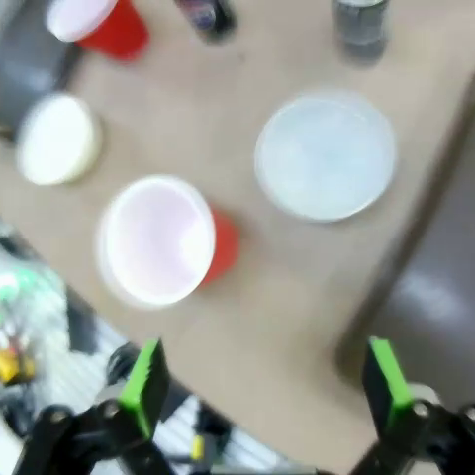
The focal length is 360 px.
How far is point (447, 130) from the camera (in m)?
0.305
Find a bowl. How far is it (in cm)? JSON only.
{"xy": [326, 155], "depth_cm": 32.9}
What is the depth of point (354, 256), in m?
0.326
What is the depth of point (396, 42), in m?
0.322
